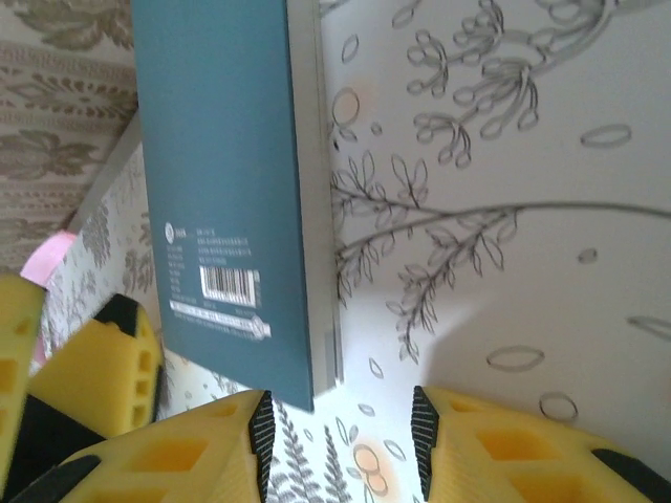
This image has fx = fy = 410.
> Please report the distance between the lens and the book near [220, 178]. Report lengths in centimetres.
12.1
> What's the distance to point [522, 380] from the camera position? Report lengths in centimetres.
8.0
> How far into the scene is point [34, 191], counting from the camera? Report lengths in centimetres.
29.8
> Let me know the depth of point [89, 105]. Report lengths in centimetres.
22.4
